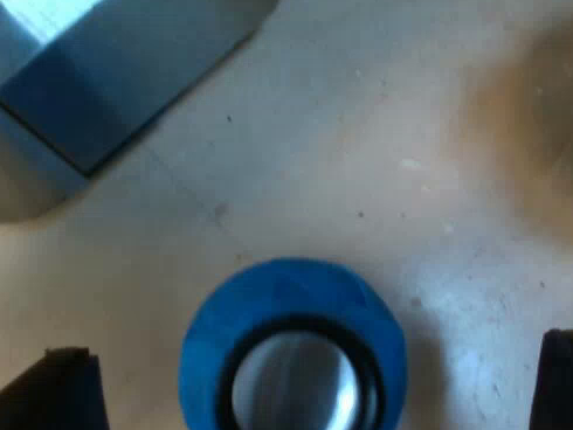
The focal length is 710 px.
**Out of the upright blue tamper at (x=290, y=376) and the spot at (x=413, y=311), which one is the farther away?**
The spot at (x=413, y=311)

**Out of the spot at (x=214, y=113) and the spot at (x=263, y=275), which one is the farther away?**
The spot at (x=214, y=113)

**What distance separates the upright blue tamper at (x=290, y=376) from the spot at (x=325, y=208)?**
0.058 meters

